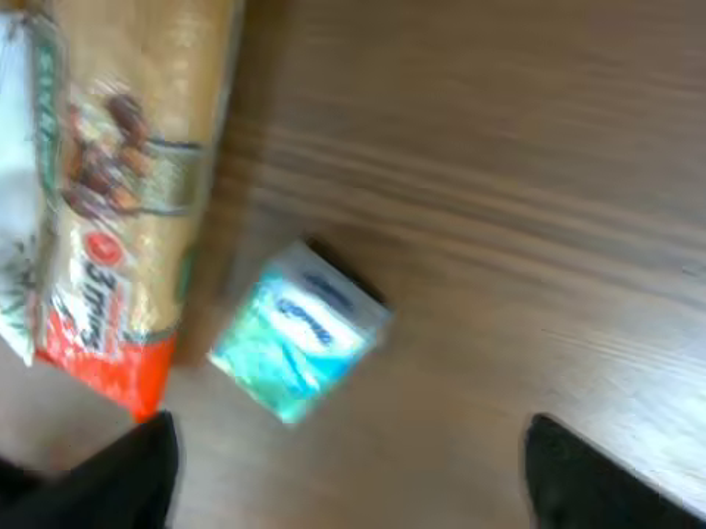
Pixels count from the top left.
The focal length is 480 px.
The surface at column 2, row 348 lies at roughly 34 cm from the camera.
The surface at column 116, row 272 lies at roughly 21 cm from the camera.
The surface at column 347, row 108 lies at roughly 18 cm from the camera.
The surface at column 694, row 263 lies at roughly 16 cm from the camera.
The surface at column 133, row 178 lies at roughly 18 cm from the camera.
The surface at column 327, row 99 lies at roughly 18 cm from the camera.
